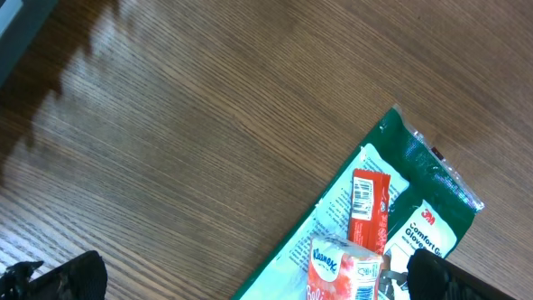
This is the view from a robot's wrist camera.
From the camera's view, which way, right or left, would the red packet at (371, 182) need to slide to meet the gripper?
Answer: Left.
If the gripper swept sideways toward the package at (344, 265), which of its sides, right or left, would the gripper reach last, as seen from the camera?
Answer: Right.
In pixel coordinates where y counts downward from the top row, which of the red packet at (371, 182) or the package has the smaller y value?
Answer: The red packet.
